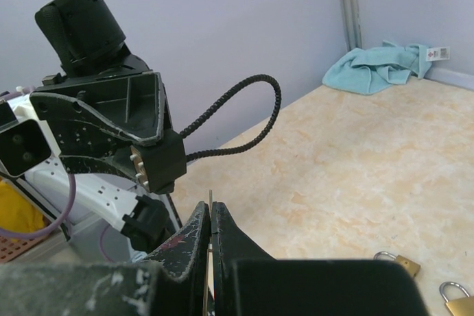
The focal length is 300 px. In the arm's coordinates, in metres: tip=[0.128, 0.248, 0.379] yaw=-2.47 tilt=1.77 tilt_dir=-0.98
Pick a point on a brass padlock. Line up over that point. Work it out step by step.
Brass padlock: at (468, 311)
Where the gripper would land: below the image
Gap right in the image ≈ 0.202 m
Gap up in the image ≈ 0.074 m
Image right, in the arm's axes = (cos(yaw), sin(yaw)) = (cos(-2.47), sin(-2.47)) = (-0.783, -0.622)
Image up, in the arm's axes = (-sin(yaw), cos(yaw)) = (0.622, -0.783)
Move = gap right × image right + gap up × image up = 0.202 × (-0.783, -0.622) + 0.074 × (0.622, -0.783) = (-0.112, -0.184) m
New position = tip + move = (0.128, 0.248) + (-0.112, -0.184) = (0.016, 0.064) m
Distance to move = √((-0.112)² + (-0.184)²) = 0.215 m
Lined up to begin with (within 0.02 m)? 0.215 ≥ 0.02, so no
